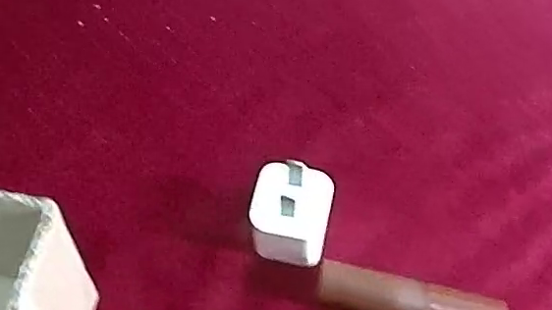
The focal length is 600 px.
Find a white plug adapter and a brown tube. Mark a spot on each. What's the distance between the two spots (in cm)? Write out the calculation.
White plug adapter: pixel (293, 199), depth ≈ 21.1 cm
Brown tube: pixel (353, 287), depth ≈ 21.6 cm
Gap across the image ≈ 3.9 cm
Depth gap = 21.6 - 21.1 = 0.5 cm
Distance = √(gap across the image² + depth gap²) = √(3.9² + 0.5²) = 3.9 cm
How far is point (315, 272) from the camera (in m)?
0.232
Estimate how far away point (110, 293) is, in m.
0.226
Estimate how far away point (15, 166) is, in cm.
25.3
